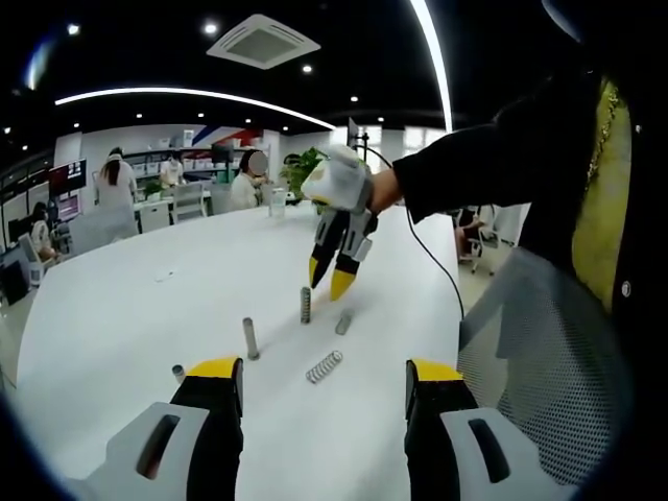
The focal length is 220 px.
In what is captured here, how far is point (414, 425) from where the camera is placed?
63 mm

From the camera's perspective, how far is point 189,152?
415.6cm

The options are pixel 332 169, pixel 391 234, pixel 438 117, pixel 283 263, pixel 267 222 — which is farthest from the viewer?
pixel 438 117

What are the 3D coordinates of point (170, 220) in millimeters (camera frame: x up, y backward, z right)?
(513, -2350, -2093)

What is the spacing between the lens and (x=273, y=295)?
39.5 centimetres

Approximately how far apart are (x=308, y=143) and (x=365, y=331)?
22.983ft

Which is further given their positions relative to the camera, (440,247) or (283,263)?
(440,247)

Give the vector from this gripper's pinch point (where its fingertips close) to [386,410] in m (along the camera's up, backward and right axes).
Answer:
(-0.099, -0.070, 0.056)

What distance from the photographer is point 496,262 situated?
2978 mm

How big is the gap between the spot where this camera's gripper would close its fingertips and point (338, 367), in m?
0.150

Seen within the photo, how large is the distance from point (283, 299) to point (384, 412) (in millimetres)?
260

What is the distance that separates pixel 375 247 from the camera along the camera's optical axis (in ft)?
2.289

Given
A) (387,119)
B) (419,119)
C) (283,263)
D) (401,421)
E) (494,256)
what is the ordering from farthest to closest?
(387,119), (419,119), (494,256), (283,263), (401,421)

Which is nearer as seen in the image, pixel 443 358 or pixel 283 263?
pixel 443 358

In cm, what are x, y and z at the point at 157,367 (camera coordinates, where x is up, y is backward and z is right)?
(-13.9, -19.3, -22.0)

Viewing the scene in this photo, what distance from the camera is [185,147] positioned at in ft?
12.796

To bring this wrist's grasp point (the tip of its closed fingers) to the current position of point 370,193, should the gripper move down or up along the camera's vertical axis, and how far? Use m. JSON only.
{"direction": "up", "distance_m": 0.145}

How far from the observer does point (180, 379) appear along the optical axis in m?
0.146

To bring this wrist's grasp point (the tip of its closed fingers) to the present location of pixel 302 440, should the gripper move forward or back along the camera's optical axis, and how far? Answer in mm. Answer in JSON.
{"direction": "forward", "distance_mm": 35}

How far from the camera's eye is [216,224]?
3.004 feet

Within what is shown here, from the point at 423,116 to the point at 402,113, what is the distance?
510 millimetres

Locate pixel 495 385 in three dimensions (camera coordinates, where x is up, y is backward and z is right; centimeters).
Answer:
(-15.0, -17.4, 19.7)

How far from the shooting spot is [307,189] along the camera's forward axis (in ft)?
0.869

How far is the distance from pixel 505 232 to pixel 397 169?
538.4 cm

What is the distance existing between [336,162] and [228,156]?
4437 mm

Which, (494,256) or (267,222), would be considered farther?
(494,256)

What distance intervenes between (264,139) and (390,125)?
3.819m
